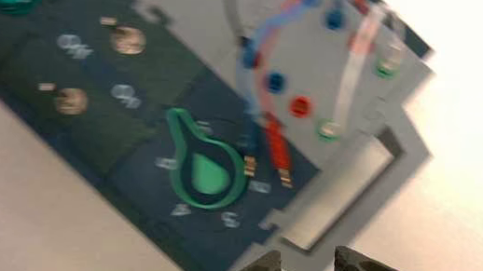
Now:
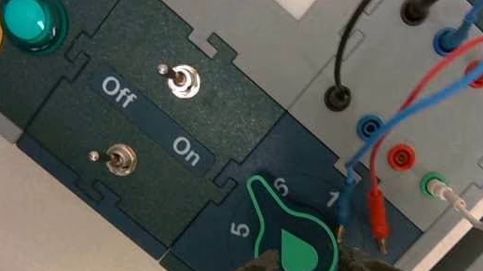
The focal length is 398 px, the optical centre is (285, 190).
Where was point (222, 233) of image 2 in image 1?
[151, 166]
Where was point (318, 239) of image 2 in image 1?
[224, 162]
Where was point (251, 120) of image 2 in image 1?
[178, 72]
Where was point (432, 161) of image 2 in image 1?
[325, 111]
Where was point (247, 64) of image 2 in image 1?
[179, 29]
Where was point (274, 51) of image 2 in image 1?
[201, 20]
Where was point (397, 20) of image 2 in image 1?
[296, 1]
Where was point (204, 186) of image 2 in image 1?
[137, 125]
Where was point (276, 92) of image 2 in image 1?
[201, 52]
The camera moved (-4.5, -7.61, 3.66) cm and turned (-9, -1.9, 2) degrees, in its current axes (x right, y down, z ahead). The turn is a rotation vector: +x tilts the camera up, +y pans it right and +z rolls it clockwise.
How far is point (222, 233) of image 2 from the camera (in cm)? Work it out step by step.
In image 1: (151, 166)
Lens distortion: small
Corrected for the turn = (151, 166) rotated by (9, 1.9, -2) degrees = (161, 107)
Shift in y = 107 - 233 = -126 px
Pixels from centre = 107 - 190 = -83 px
Depth = (focal length × move down - pixels from centre × move ahead) / shift = (398 × (-7.61) - (-83) × 3.66) / (-126) = (-3028.78 - (-303.78)) / (-126) = -2725 / (-126) = 21.6 cm
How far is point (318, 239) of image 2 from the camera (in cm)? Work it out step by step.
In image 1: (224, 162)
Lens distortion: small
Corrected for the turn = (224, 162) rotated by (9, 1.9, -2) degrees = (234, 100)
Shift in y = 100 - 239 = -139 px
Pixels from centre = 100 - 190 = -90 px
Depth = (focal length × move down - pixels from centre × move ahead) / shift = (398 × (-7.61) - (-90) × 3.66) / (-139) = (-3028.78 - (-329.4)) / (-139) = -2699.38 / (-139) = 19.4 cm
